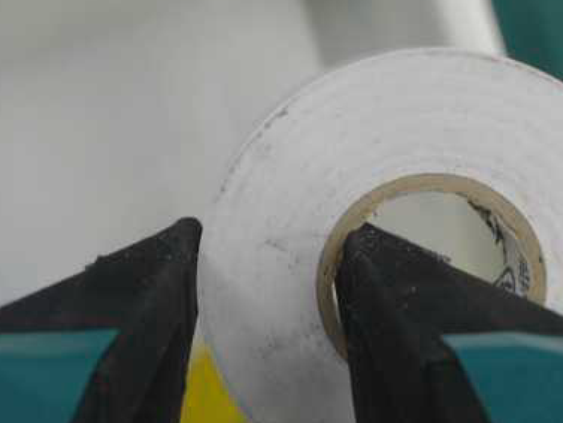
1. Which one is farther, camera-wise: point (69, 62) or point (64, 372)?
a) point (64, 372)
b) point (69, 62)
b
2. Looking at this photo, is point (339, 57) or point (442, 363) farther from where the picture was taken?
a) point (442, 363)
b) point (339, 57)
b
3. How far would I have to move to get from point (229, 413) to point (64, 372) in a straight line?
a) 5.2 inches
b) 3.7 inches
a
